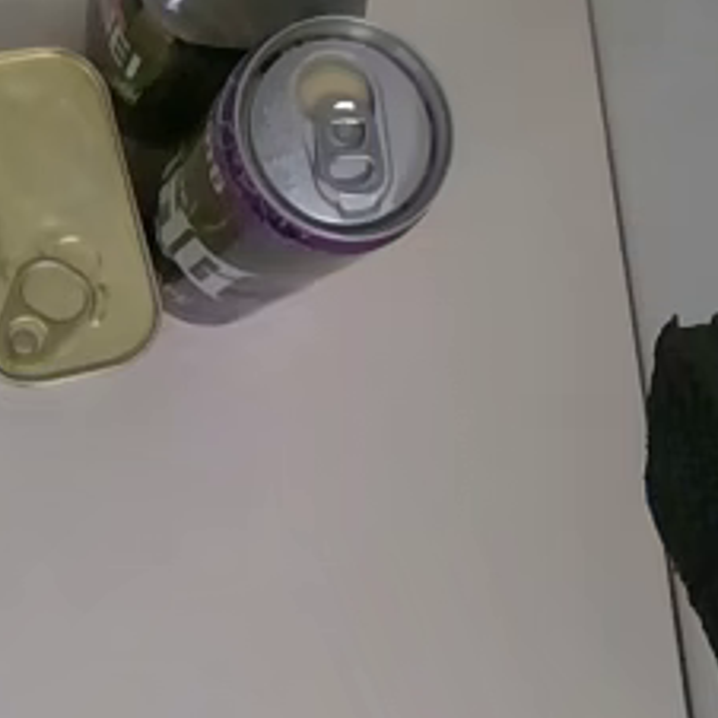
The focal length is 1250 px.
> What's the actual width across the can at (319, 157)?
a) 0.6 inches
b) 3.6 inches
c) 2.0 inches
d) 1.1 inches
c
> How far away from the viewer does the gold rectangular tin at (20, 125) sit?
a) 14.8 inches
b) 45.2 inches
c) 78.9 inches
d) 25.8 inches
a
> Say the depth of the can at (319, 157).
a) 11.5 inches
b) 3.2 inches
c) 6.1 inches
a
